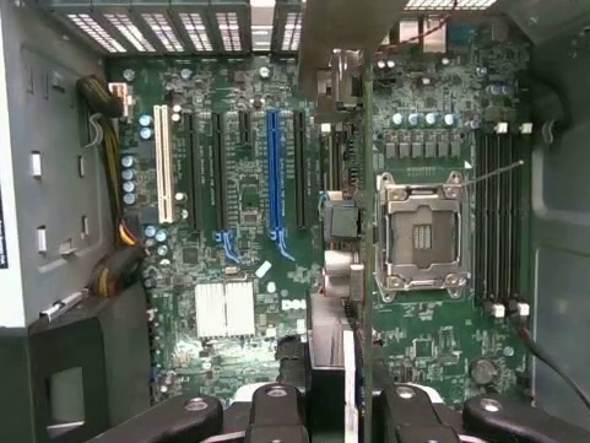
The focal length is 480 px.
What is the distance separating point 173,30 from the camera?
0.978 ft

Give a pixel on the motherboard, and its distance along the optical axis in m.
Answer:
(243, 223), 0.374 m

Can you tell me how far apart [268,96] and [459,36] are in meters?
0.15

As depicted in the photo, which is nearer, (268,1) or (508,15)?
(268,1)

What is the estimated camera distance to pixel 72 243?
0.29 metres

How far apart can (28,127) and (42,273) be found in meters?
0.07

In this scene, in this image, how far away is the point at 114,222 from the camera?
14.35 inches

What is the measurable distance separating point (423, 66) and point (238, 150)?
6.22 inches

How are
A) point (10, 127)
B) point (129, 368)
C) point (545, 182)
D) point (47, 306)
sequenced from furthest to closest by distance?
point (545, 182)
point (129, 368)
point (47, 306)
point (10, 127)

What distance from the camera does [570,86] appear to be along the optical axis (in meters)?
0.33

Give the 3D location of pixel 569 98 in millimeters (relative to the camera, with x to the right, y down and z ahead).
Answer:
(195, -87, 336)

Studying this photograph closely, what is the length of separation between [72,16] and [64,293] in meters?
0.15

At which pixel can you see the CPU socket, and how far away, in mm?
(420, 234), 383 mm

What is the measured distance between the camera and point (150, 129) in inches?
14.13

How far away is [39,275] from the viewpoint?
24.6 centimetres

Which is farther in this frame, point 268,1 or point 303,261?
point 303,261

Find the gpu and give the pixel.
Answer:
(360,223)

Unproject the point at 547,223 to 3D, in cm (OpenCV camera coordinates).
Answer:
(19.7, 0.2, 37.1)

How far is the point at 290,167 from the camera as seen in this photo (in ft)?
1.22

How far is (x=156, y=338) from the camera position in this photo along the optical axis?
0.38m
